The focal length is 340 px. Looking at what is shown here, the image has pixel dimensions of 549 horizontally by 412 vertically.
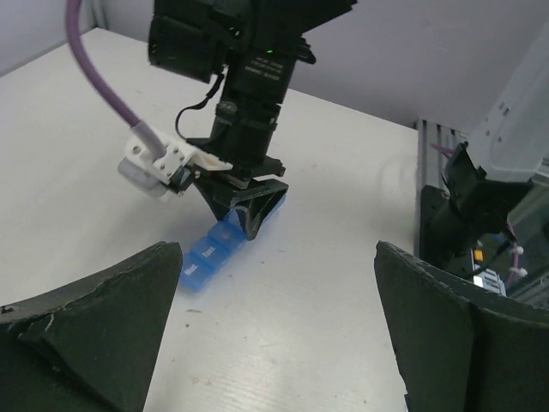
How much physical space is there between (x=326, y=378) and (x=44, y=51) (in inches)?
29.28

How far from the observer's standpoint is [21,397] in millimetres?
64

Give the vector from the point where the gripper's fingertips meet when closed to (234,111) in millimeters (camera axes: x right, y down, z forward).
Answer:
(-35, -104, 144)

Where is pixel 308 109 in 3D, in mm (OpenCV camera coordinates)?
(63, -189, 635)

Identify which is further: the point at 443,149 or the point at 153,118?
the point at 443,149

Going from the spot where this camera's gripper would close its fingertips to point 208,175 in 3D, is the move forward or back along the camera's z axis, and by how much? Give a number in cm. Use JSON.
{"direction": "forward", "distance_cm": 14.4}

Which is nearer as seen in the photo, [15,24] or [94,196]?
[94,196]

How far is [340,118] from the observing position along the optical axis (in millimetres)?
637

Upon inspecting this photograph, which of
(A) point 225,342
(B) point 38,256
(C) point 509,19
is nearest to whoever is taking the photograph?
(A) point 225,342

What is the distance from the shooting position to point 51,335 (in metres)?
0.068

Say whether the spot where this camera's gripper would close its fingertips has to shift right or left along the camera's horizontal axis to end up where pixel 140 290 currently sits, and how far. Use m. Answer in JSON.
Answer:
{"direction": "left", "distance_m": 0.044}

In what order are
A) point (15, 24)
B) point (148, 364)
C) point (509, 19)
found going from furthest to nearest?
point (15, 24)
point (509, 19)
point (148, 364)

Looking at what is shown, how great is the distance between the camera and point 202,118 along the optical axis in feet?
1.851

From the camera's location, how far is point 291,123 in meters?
0.598

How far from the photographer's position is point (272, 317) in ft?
1.193

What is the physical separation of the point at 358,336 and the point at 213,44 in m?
0.319

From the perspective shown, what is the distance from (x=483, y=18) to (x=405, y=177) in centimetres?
28.9

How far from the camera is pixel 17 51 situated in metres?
0.595

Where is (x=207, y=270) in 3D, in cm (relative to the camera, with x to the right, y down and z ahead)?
(-7.2, 6.5, 35.6)

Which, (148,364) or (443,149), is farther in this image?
(443,149)

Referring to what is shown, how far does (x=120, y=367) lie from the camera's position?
0.317 ft

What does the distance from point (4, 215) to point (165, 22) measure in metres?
0.306

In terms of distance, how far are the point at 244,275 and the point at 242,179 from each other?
0.473ft

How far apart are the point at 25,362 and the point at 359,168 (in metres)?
0.532

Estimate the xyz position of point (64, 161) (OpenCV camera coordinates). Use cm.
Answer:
(-28.7, -6.5, 45.5)

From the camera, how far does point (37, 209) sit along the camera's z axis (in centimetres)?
40.0

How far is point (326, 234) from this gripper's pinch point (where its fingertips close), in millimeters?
308
